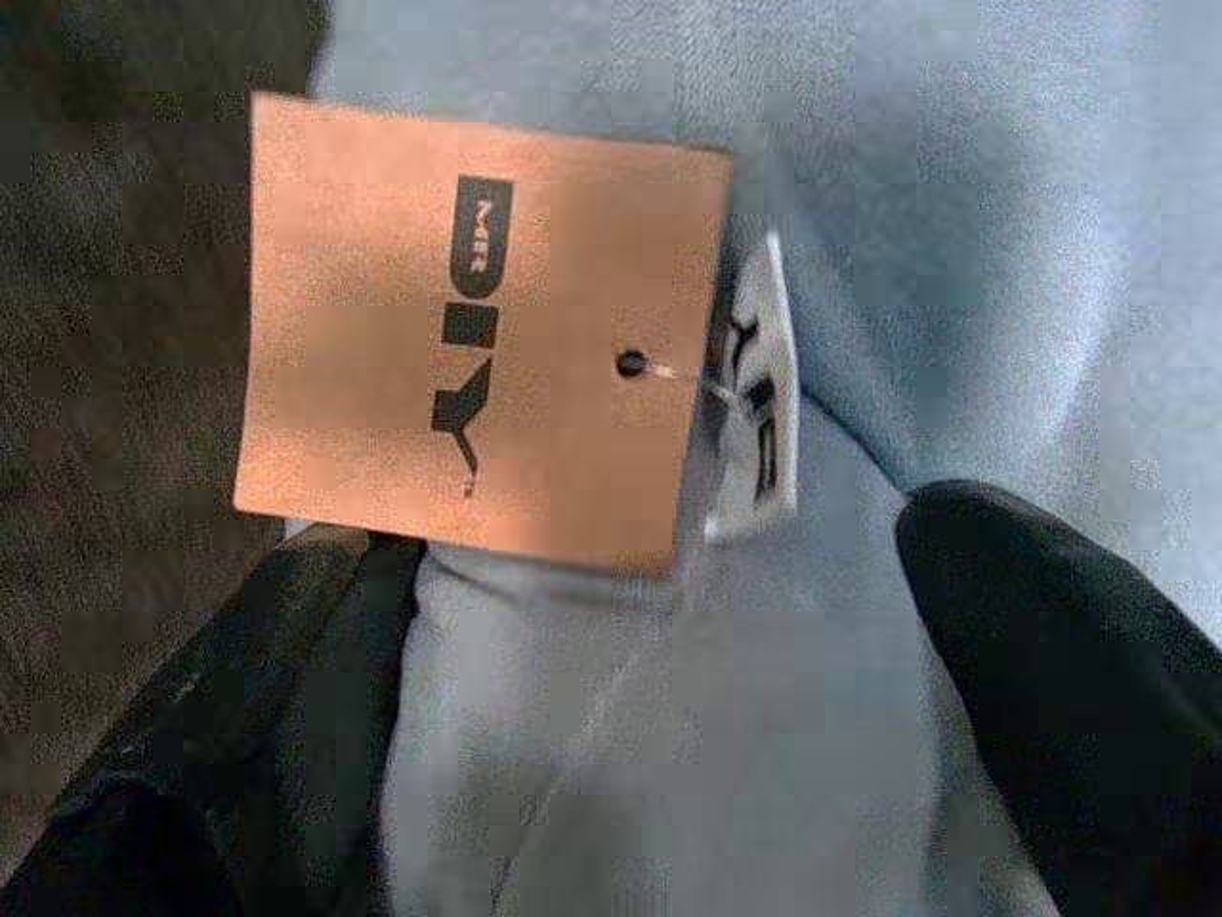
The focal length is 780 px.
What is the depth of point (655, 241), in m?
0.08
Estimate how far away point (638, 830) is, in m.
0.08
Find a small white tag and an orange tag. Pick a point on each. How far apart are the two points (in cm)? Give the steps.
Small white tag: pixel (757, 495), depth ≈ 8.4 cm
Orange tag: pixel (455, 277), depth ≈ 7.9 cm
Gap across the image ≈ 3.9 cm
Depth gap = 8.4 - 7.9 = 0.5 cm
Straight-line distance = √(gap across the image² + depth gap²) = √(3.9² + 0.5²) = 3.9 cm
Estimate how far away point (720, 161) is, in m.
0.08
